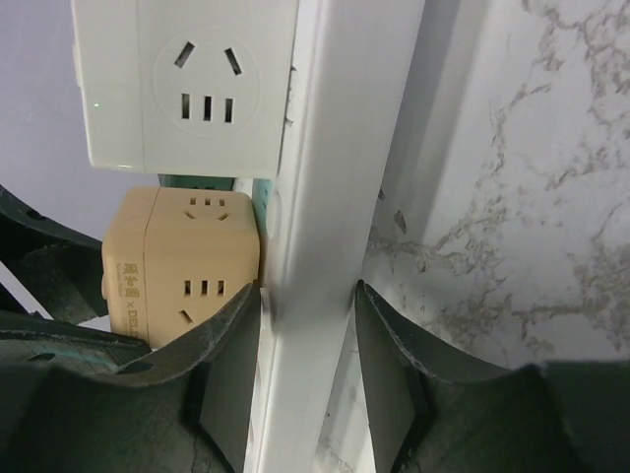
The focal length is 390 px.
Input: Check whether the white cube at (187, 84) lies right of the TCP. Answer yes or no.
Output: no
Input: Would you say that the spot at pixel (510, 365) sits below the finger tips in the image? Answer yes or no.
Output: Yes.
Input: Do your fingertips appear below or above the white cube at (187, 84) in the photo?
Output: The fingertips appear below the white cube at (187, 84) in the photo.
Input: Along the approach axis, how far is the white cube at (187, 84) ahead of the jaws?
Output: The forward offset of the white cube at (187, 84) from the gripper's fingertips along the approach axis is 2.6 centimetres.
